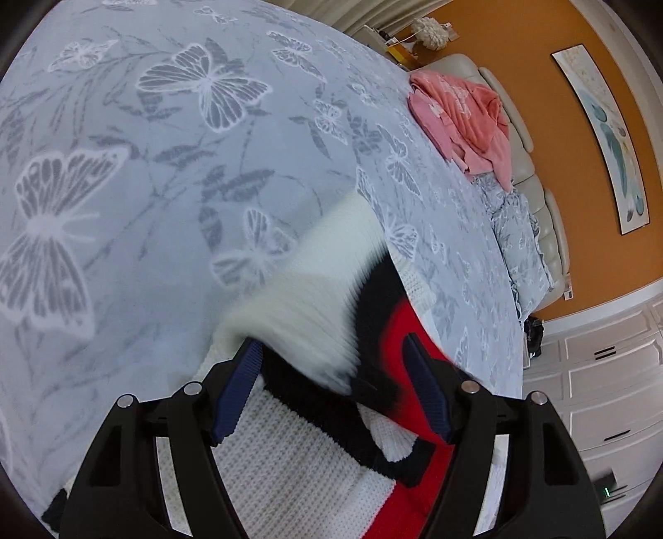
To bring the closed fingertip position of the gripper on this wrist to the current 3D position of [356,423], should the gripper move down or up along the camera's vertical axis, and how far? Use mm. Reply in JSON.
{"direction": "down", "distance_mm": 86}

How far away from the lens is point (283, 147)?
0.709 ft

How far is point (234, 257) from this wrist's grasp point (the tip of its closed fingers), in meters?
0.08

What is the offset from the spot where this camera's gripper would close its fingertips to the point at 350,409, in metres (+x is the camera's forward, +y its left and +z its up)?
(0.043, -0.015, -0.073)

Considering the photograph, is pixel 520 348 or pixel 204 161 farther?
pixel 520 348

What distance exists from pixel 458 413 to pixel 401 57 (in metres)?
1.82

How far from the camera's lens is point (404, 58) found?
1.17 m

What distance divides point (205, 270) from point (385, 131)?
0.41m

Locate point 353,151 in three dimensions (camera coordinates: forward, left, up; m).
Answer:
(0.303, -0.030, 0.150)

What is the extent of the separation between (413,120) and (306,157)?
0.56 m

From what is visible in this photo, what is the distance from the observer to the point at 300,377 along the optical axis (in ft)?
0.51

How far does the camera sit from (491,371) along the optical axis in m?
0.51

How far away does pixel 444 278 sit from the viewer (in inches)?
15.71

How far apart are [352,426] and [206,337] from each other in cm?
12.8

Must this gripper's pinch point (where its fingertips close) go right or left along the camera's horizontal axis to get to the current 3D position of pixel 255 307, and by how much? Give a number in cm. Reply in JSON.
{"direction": "left", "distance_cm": 4.3}

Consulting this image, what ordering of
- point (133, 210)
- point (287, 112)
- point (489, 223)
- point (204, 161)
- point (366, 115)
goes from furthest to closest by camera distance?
point (489, 223), point (366, 115), point (287, 112), point (204, 161), point (133, 210)

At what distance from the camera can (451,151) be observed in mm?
742

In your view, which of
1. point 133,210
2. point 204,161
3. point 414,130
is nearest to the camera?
point 133,210

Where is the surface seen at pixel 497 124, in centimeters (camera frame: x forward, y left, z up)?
(100.8, -91.5, 79.4)

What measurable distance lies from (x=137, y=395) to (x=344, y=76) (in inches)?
21.10

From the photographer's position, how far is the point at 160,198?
0.421ft

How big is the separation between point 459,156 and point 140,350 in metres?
1.14

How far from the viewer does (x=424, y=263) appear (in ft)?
1.17

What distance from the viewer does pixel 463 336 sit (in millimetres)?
401

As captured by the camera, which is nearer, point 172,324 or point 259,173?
point 172,324

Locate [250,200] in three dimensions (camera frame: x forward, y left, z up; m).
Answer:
(0.177, 0.059, 0.050)

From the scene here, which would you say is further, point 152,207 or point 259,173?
point 259,173
